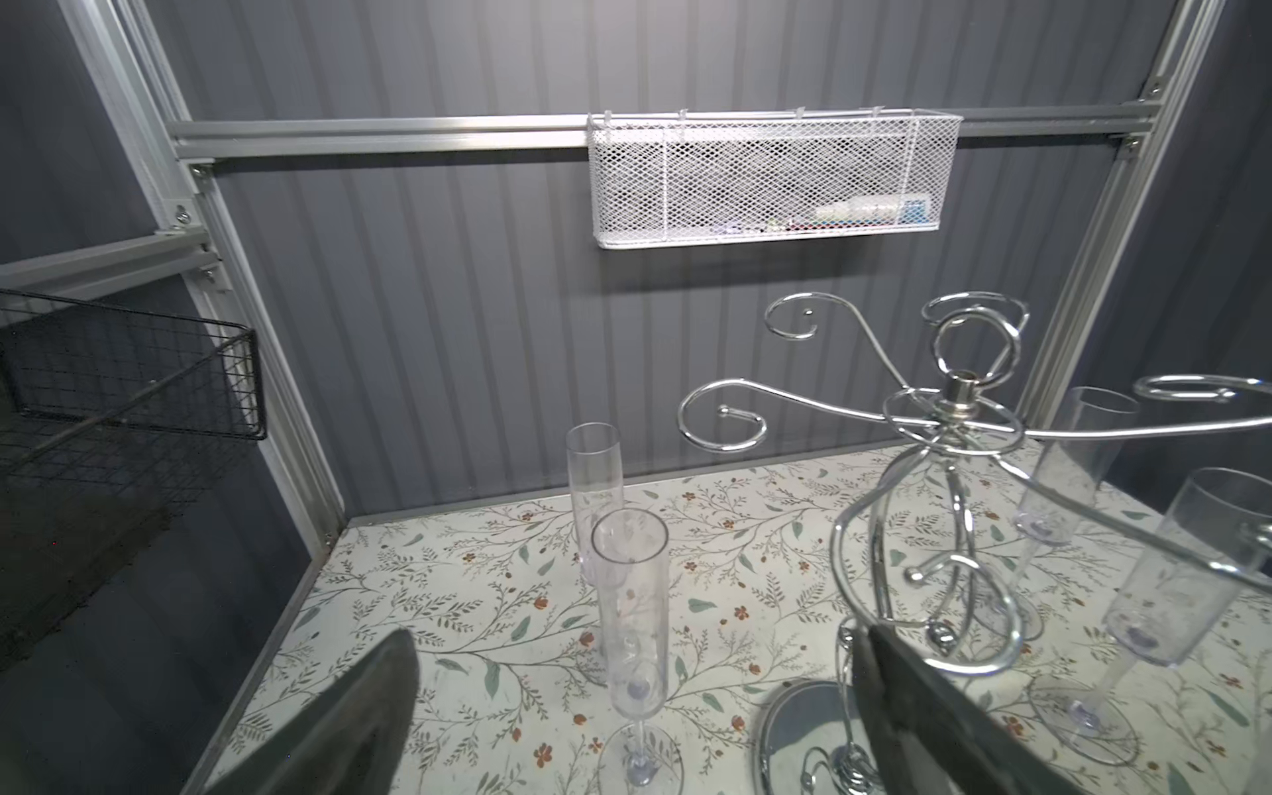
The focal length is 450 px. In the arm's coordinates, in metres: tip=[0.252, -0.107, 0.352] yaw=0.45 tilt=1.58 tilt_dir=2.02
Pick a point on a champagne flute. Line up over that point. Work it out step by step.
Champagne flute: pixel (642, 766)
Spot straight below the gripper: below the picture
Gap right in the picture ≈ -0.006 m
Gap up in the picture ≈ 0.147 m
Picture right, in the arm's axes = (cos(yaw), sin(yaw)) = (cos(0.45), sin(0.45)) = (0.900, 0.435)
Picture up, in the arm's axes = (-sin(yaw), cos(yaw)) = (-0.435, 0.900)
Move = gap right · picture right + gap up · picture up = -0.006 · (0.900, 0.435) + 0.147 · (-0.435, 0.900) = (-0.069, 0.130) m
Goal = tip + move = (0.252, -0.107) + (-0.069, 0.130) = (0.183, 0.023) m
Distance to move = √((-0.069)² + 0.130²) = 0.147 m
Lined up before the move (within 0.02 m)? 0.147 ≥ 0.02, so no
